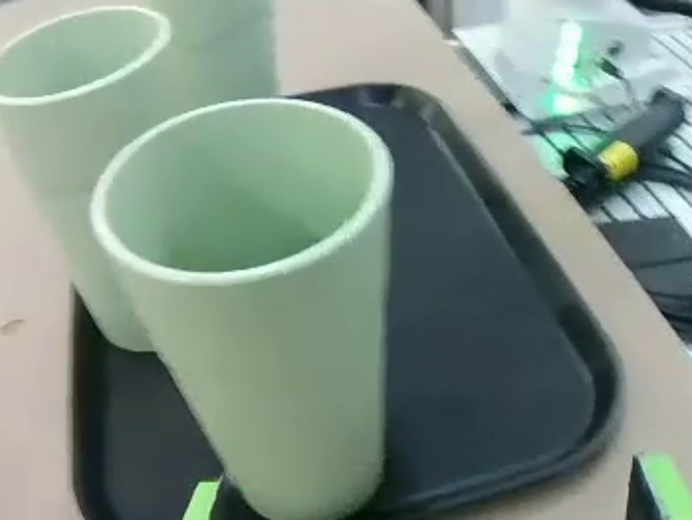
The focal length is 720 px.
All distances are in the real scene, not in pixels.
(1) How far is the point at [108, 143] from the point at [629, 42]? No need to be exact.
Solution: 0.71 metres
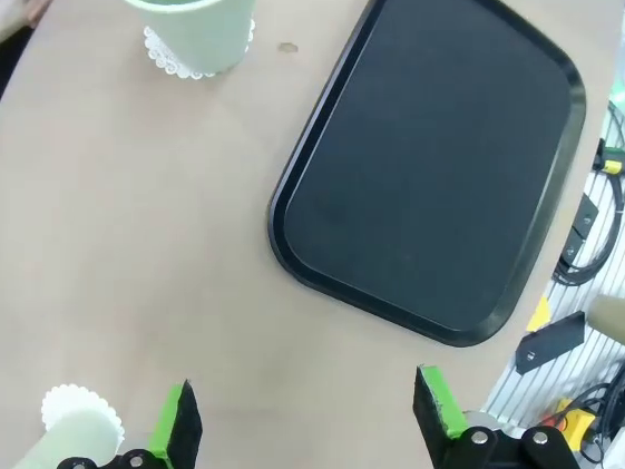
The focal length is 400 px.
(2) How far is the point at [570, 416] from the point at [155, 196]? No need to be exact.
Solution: 0.72 metres
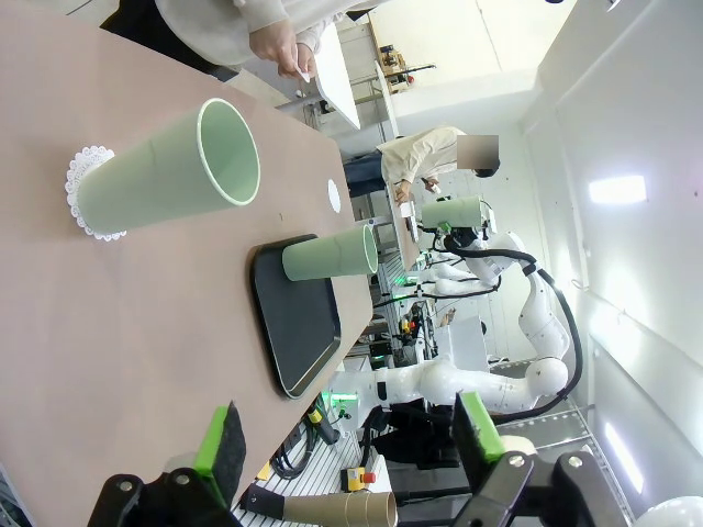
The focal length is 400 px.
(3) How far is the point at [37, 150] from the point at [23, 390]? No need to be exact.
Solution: 0.20 metres
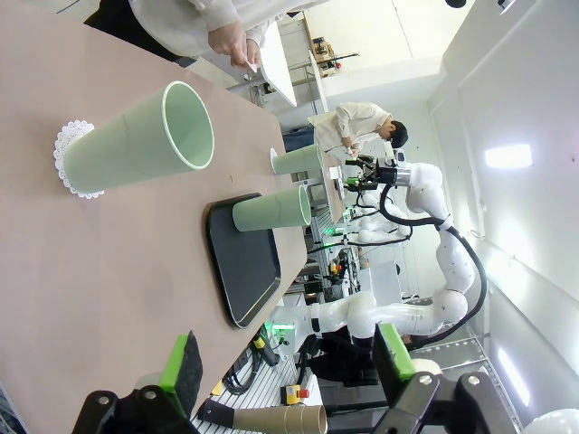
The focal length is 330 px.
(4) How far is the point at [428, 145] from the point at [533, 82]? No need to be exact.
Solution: 2.84 metres
